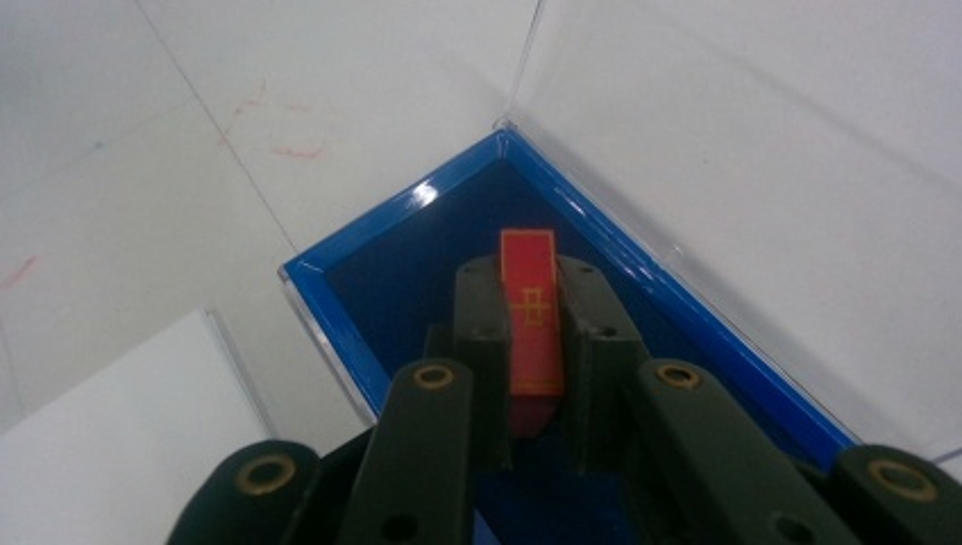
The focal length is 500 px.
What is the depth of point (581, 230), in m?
0.14
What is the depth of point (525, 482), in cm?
11.1
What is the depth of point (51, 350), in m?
0.15
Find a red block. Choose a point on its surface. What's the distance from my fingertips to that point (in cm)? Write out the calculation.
Where the fingertips would meet: pixel (519, 300), depth ≈ 11.2 cm
Red block: pixel (529, 273), depth ≈ 9.8 cm
Forward = object depth − fingertip depth = 9.8 − 11.2 = -1.4 cm
Right of the fingertips ≈ 0.1 cm
Down from the fingertips ≈ -0.6 cm
Total distance = √(forward² + right² + down²) = √((-1.4)² + 0.1² + (-0.6)²) = 1.5 cm
